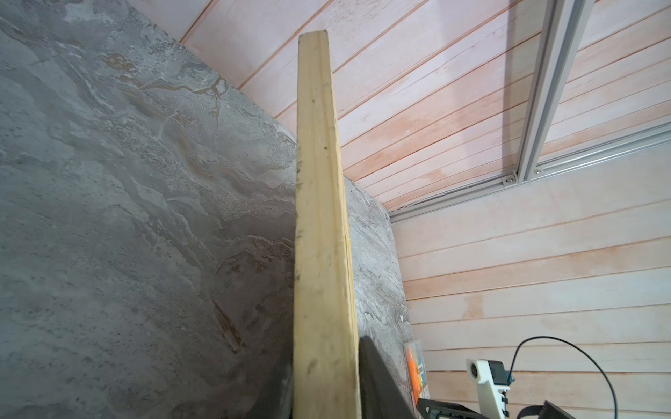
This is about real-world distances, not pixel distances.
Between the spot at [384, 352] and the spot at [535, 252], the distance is 48 cm.
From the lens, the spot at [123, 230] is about 17 cm away.
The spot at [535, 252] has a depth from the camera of 62 cm.
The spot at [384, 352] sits 49 cm from the camera.
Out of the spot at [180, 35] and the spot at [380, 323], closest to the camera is the spot at [180, 35].
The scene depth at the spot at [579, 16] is 26 cm.
